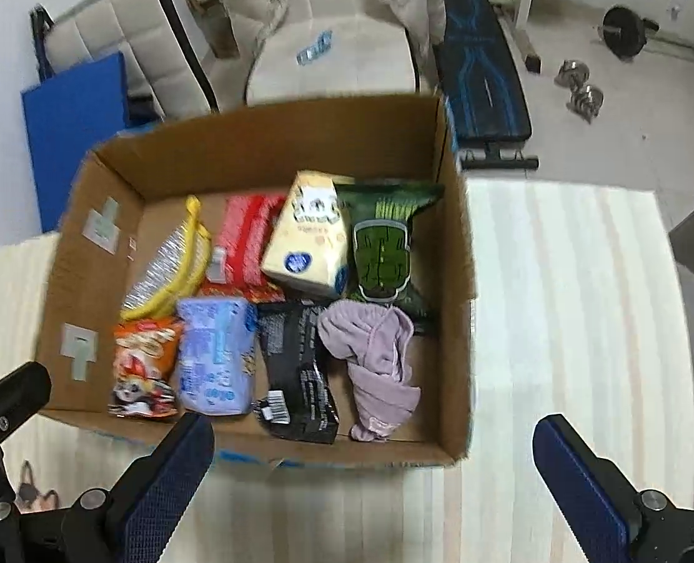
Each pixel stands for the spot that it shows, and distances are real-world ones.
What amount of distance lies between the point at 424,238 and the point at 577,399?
7.86 inches

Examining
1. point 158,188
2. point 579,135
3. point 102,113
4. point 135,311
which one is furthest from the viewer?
point 579,135

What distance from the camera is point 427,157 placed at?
33.3 cm

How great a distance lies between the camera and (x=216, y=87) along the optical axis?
5.053ft

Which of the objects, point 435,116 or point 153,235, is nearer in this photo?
point 435,116

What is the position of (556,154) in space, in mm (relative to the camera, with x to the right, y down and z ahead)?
(743, -471, 1192)

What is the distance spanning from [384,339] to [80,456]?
1.209 ft

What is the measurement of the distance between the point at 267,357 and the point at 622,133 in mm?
1623

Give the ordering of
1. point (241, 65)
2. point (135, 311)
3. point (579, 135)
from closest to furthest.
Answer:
point (135, 311) < point (579, 135) < point (241, 65)

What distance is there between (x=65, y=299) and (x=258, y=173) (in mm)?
226

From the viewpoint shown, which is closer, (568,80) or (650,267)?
(650,267)

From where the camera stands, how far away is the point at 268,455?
0.20m

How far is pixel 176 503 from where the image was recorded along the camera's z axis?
81mm

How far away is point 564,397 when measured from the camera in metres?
0.28

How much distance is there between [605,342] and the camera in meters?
0.29

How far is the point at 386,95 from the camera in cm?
27.2

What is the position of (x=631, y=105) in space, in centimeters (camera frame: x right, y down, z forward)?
(124.1, -81.5, 124.0)

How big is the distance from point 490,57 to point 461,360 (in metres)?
1.37

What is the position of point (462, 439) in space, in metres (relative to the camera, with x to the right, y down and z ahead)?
(0.064, 0.089, 0.197)

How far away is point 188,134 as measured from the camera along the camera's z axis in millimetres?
310

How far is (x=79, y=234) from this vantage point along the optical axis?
30.9cm

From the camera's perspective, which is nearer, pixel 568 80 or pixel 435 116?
pixel 435 116

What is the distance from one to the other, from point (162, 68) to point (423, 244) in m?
0.85
